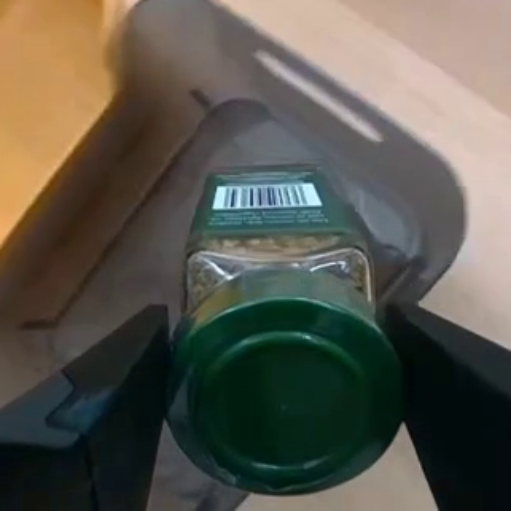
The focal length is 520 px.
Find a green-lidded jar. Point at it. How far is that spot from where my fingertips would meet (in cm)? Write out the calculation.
Where the fingertips would meet: pixel (278, 333), depth ≈ 10.9 cm
Green-lidded jar: pixel (277, 323), depth ≈ 8.8 cm
Ahead = object depth - fingertip depth = 8.8 - 10.9 = -2.1 cm
Right of the fingertips ≈ -0.2 cm
Down from the fingertips ≈ -0.5 cm
Straight-line distance = sqrt(ahead^2 + right^2 + down^2) = sqrt((-2.1)^2 + (-0.2)^2 + (-0.5)^2) = 2.2 cm
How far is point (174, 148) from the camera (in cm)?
26.9
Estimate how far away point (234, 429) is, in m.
0.091
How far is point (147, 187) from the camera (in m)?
0.272
